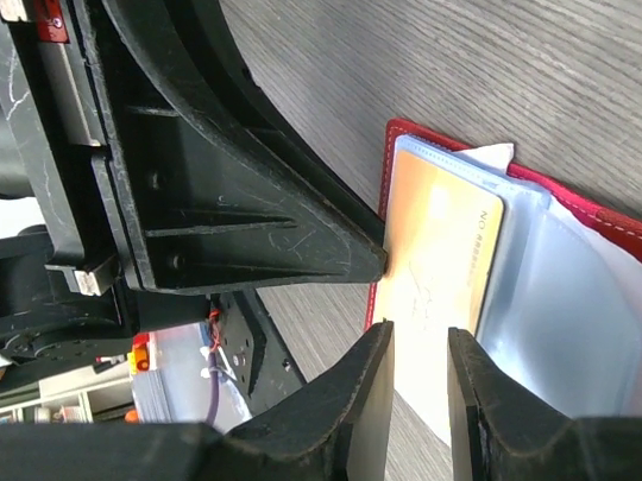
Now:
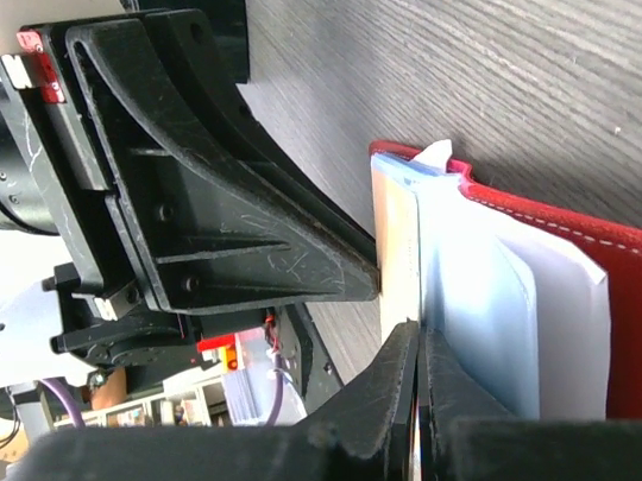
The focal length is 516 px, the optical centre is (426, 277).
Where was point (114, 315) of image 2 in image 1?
[98, 290]
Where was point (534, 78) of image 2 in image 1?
[594, 83]
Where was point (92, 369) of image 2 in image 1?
[5, 363]
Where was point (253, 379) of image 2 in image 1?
[171, 380]
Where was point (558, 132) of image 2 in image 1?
[616, 133]
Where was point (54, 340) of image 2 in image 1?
out of view
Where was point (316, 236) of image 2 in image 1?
[329, 222]
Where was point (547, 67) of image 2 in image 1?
[610, 73]
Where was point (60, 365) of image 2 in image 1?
out of view
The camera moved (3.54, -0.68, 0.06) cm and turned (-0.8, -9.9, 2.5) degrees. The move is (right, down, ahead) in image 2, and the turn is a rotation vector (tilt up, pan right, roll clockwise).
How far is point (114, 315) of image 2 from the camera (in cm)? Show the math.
Same point in image 1: (98, 290)
Lens distortion: small
Without the rotation = (98, 290) rotated by (0.8, 9.9, -2.5) degrees = (213, 293)
Disparity in x = 213 − 114 = 99 px
Pixels from centre = 213 − 426 = -213 px
Depth = (focal length × move right − pixels from centre × move ahead) ÷ disparity = (516 × 3.54 − (-213) × 0.06) ÷ 99 = (1826.64 − (-12.78)) ÷ 99 = 1839.42 ÷ 99 = 18.6 cm
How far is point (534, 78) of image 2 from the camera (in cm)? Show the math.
Same point in image 1: (594, 83)
Lens distortion: small
Without the rotation = (594, 83) rotated by (0.8, 9.9, -2.5) degrees = (691, 50)
Disparity in x = 691 − 534 = 157 px
Pixels from centre = 691 − 426 = 265 px
Depth = (focal length × move right − pixels from centre × move ahead) ÷ disparity = (516 × 3.54 − 265 × 0.06) ÷ 157 = (1826.64 − 15.9) ÷ 157 = 1810.74 ÷ 157 = 11.5 cm
